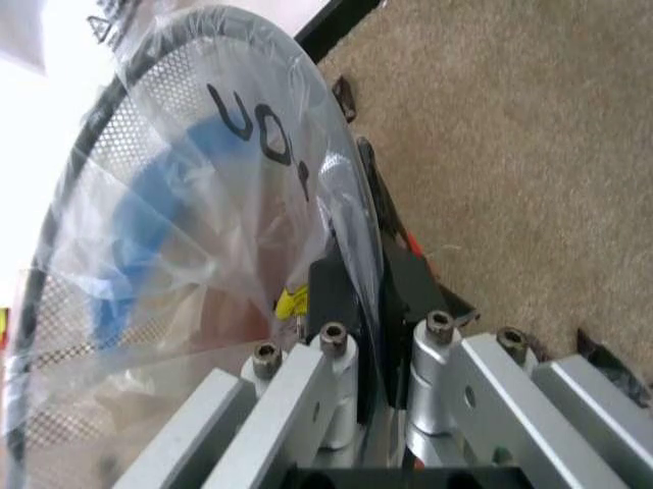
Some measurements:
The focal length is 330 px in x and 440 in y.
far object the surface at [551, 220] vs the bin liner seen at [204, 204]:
The surface at [551, 220]
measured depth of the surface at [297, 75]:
12.4 centimetres
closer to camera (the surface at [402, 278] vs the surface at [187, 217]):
The surface at [402, 278]
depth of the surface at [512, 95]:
34.7 centimetres
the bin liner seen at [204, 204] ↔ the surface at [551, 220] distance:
32.1 centimetres
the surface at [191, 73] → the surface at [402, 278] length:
13.1 centimetres
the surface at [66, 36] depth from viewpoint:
30.6 centimetres
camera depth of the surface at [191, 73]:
16.5 centimetres
